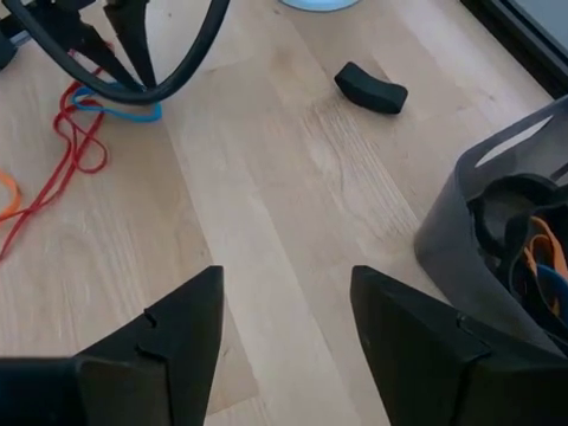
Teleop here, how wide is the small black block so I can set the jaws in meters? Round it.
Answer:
0.02 m
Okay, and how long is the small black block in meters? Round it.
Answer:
0.05 m
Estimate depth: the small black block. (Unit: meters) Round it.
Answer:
0.29 m
